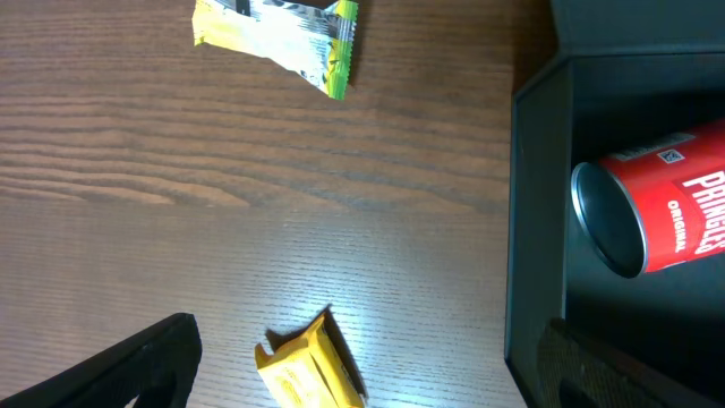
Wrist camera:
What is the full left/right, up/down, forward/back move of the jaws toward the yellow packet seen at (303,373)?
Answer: Shift 1.6 inches left, 5.4 inches down and 3.9 inches forward.
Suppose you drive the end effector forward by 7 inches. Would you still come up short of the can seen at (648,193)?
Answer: No.
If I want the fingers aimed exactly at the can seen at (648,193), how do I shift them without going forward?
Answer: Needs 5.3 inches right and 0.0 inches up to point at the can seen at (648,193).
